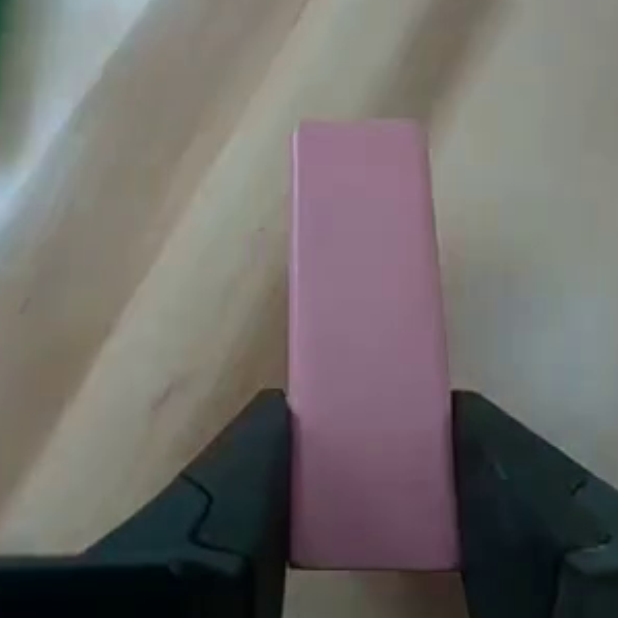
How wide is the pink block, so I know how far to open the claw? 2.3 cm
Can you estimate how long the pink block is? 7.1 cm
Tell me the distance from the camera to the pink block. 9.9 cm
